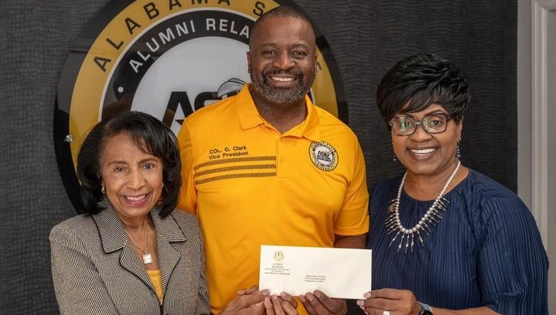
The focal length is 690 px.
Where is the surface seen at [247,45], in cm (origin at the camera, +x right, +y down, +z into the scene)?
(-14, -53, 325)

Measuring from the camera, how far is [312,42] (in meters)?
2.71

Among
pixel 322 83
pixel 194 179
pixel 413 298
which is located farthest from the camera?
pixel 322 83

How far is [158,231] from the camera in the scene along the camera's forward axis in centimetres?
241

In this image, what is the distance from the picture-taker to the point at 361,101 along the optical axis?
3.61m

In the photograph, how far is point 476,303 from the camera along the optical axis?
2.33 meters

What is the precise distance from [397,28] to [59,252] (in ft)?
7.41

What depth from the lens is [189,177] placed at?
104 inches

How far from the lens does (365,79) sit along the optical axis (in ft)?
11.9

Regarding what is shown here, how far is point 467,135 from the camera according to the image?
397cm

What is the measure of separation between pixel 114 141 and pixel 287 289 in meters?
0.76

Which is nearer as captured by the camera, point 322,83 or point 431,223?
point 431,223

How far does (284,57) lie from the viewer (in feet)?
8.68

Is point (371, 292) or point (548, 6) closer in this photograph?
point (371, 292)

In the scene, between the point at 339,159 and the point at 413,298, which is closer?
the point at 413,298

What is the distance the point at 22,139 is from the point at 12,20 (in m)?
0.47

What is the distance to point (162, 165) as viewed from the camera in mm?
2375

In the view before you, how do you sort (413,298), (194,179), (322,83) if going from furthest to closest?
(322,83) → (194,179) → (413,298)

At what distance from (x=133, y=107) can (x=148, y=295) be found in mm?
1038

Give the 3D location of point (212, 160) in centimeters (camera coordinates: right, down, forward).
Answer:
(-25, 1, 262)

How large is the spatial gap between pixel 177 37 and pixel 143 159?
3.15ft

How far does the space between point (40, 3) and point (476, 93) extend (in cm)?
243

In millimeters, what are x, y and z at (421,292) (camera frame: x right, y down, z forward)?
(492, 463, 2385)
